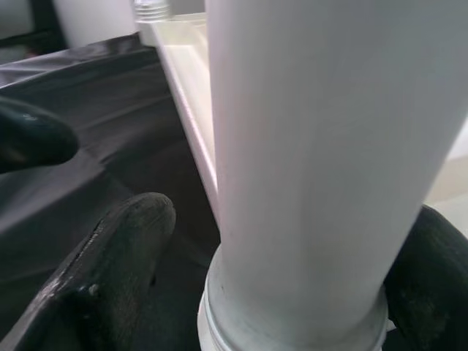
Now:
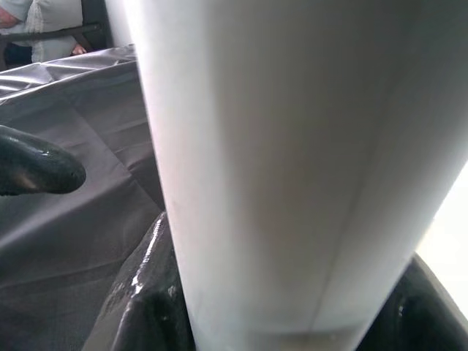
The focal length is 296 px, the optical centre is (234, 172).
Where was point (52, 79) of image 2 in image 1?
[8, 81]
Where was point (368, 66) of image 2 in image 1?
out of view
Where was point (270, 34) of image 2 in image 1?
out of view
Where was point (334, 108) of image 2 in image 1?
out of view
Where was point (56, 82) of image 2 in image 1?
[12, 84]
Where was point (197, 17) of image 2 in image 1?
out of view
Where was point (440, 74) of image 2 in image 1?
out of view
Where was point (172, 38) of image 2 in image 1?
out of view
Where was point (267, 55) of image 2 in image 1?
out of view
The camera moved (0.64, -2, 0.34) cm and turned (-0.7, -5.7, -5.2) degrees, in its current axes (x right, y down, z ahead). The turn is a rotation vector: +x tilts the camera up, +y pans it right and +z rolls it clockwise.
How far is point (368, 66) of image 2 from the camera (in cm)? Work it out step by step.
Match in image 1: out of view, so can't triangulate
Depth by eye ≈ 4.0 cm
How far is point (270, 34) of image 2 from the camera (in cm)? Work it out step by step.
Match in image 1: out of view, so can't triangulate
Depth by eye ≈ 4.0 cm
